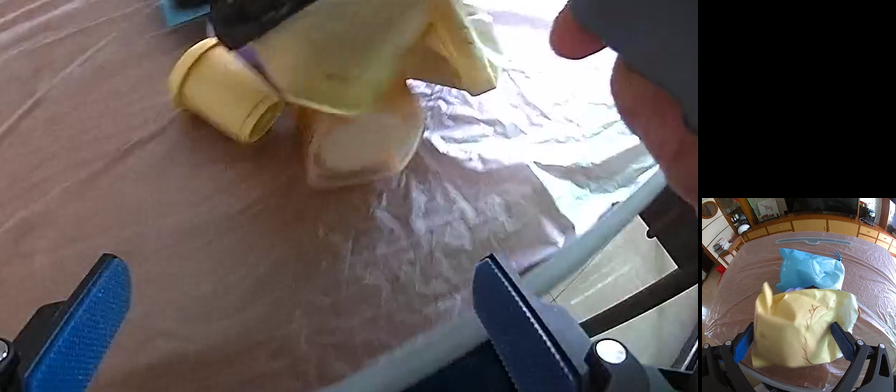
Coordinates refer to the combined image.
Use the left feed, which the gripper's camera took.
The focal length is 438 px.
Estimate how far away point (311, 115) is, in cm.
15.7
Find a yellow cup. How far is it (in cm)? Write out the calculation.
Position in the image: (226, 94)
Opposite edges: (206, 122), (246, 61)
Apparent size = √((246 - 206)² + (122 - 61)²) = 73 px
Actual size ≈ 3.0 cm
Distance from the camera = focal length × actual size / apparent size = 438 × 3.0 / 73 = 18.0 cm
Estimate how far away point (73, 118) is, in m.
0.20
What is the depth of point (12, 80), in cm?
21.2
